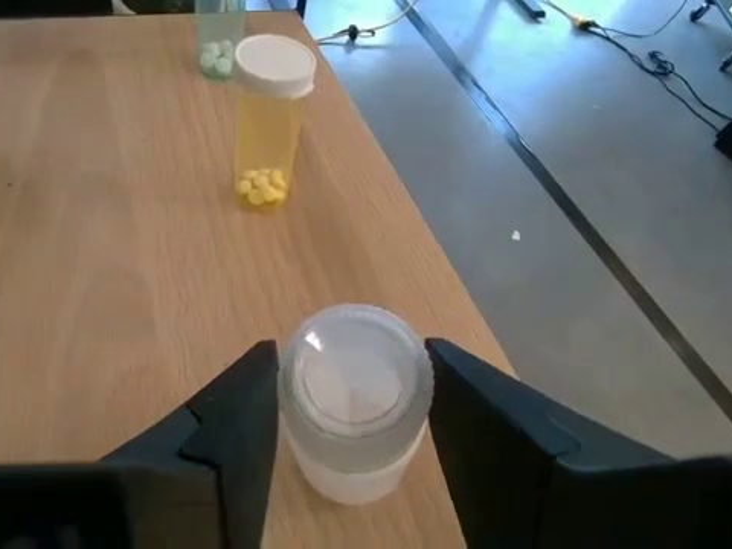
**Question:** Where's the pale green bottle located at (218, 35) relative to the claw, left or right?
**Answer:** Left.

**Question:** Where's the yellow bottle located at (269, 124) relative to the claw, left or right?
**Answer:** Left.

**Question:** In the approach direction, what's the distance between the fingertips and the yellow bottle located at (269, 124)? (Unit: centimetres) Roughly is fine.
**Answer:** 8 centimetres.

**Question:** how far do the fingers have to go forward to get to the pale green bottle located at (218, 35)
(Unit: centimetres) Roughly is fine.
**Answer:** 17 centimetres.

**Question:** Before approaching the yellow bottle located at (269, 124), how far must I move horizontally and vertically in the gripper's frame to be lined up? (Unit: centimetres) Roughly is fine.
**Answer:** Left by 3 centimetres and up by 4 centimetres.

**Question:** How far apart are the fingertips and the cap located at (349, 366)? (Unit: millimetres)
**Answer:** 8 millimetres.

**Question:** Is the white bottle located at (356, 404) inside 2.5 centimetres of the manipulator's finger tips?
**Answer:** Yep.

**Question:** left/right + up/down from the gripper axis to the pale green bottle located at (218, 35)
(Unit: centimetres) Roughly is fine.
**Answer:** Left by 6 centimetres and up by 8 centimetres.

